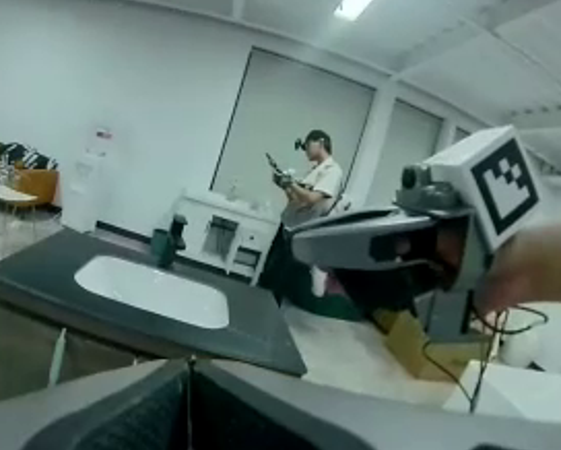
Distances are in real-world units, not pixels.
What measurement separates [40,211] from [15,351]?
124.39 inches

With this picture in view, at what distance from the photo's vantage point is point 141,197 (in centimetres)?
336.0

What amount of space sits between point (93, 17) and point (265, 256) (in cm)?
345.5

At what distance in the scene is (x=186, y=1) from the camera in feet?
9.29

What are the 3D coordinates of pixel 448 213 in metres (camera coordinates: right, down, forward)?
(0.115, -0.007, 0.213)

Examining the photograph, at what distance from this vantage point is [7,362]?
0.57 metres

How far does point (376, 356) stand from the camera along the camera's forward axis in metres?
2.84

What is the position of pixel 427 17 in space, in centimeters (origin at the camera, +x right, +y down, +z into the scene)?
(141.2, -177.4, 247.5)

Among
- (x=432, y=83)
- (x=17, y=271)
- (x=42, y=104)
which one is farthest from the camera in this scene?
(x=432, y=83)

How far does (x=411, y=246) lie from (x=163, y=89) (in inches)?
141.88

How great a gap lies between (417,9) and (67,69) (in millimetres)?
3750

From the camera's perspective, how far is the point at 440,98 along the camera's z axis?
3.65m

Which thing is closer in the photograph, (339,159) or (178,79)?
(178,79)

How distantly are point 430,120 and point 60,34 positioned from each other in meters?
4.72

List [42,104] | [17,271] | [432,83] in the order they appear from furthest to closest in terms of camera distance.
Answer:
1. [432,83]
2. [42,104]
3. [17,271]

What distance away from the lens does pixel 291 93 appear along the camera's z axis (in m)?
3.53

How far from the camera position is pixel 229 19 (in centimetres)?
293.2

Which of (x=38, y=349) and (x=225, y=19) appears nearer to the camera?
(x=38, y=349)

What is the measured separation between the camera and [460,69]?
311.0 centimetres

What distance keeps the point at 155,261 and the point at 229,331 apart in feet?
1.42

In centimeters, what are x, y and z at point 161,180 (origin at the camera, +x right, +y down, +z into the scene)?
(-134.7, -51.3, 337.7)

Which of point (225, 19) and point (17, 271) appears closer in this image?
point (17, 271)

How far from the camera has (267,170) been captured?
3.65m
